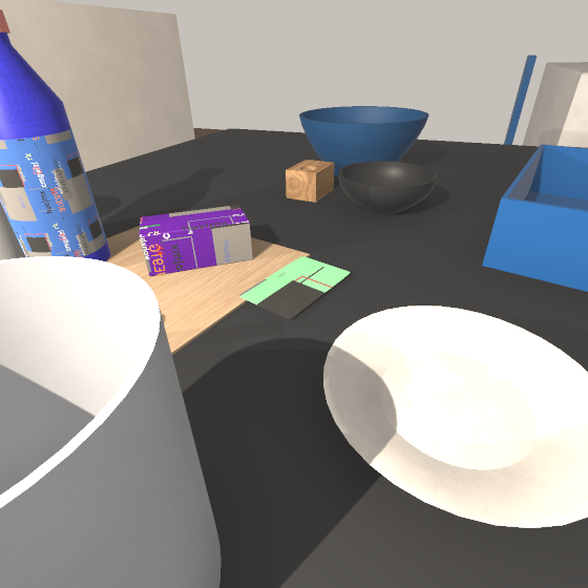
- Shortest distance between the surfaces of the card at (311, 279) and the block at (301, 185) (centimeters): 16
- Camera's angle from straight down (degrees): 57
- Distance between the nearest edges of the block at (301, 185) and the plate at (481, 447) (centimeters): 27
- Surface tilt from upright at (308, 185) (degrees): 0
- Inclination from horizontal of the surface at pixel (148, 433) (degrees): 90
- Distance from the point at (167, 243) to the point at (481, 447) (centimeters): 27
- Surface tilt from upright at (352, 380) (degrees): 65
